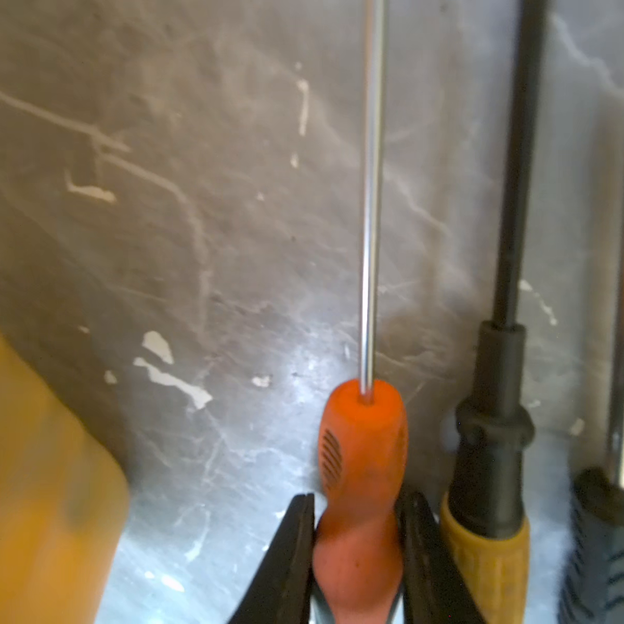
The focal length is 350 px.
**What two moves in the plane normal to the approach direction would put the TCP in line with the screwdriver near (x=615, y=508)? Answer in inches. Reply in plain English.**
Approximately 2.3 inches to the right and 0.7 inches up.

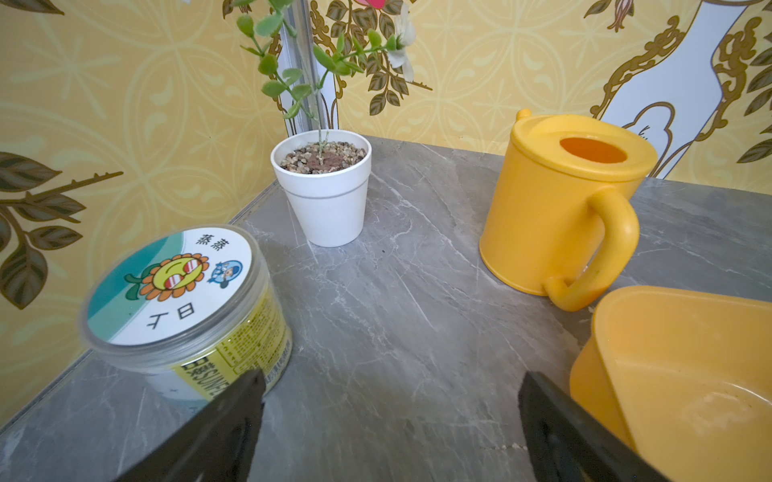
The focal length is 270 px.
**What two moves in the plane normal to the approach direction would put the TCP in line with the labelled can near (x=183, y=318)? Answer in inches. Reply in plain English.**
Approximately 3.6 inches to the left and 0.1 inches up.

